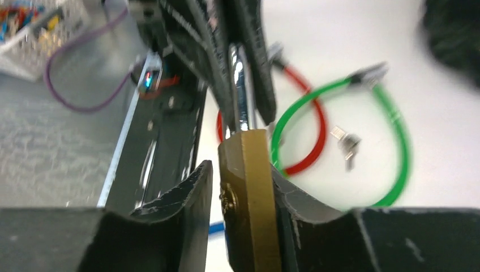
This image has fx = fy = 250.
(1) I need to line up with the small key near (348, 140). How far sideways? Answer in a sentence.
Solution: Lining my fingers up with the small key near (348, 140) takes a sideways move of 6.3 in right.
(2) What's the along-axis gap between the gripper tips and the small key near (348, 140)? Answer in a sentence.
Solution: Along the gripper's pointing direction, the small key near (348, 140) lies ahead of the fingertips by 5.4 in.
